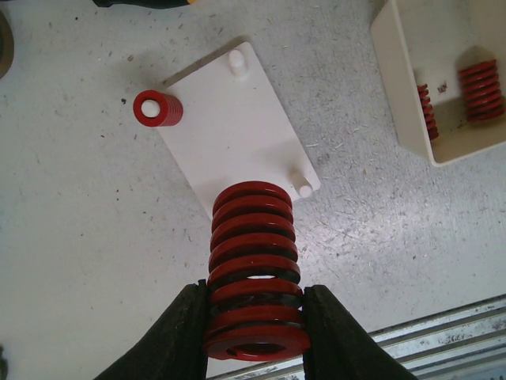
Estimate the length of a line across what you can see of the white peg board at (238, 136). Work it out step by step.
Real span ≈ 11.7 cm
Edge pixels: (180, 166), (284, 113)
Span in pixels = √((284 - 180)² + (166 - 113)²) = 117 px
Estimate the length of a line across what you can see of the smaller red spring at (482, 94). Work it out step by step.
Real span ≈ 5.2 cm
Edge pixels: (476, 64), (487, 119)
Span in pixels = √((487 - 476)² + (119 - 64)²) = 56 px
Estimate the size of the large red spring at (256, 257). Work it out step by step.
Real span ≈ 5.5 cm
Edge pixels: (256, 182), (256, 360)
Span in pixels = 360 - 182 = 178 px
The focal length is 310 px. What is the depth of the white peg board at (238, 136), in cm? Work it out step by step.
Distance = focal length · real span / span in pixels = 310 · 11.7 / 117 = 31.0 cm
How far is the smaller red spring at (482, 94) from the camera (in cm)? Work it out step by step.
Distance = focal length · real span / span in pixels = 310 · 5.2 / 56 = 28.8 cm
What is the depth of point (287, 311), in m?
0.080
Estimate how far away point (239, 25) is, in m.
0.297
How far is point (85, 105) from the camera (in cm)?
31.3
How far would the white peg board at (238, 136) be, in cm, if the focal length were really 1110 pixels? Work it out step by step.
Distance = focal length · real span / span in pixels = 1110 · 11.7 / 117 = 111.0 cm
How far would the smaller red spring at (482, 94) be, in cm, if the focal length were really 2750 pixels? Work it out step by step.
Distance = focal length · real span / span in pixels = 2750 · 5.2 / 56 = 255.4 cm
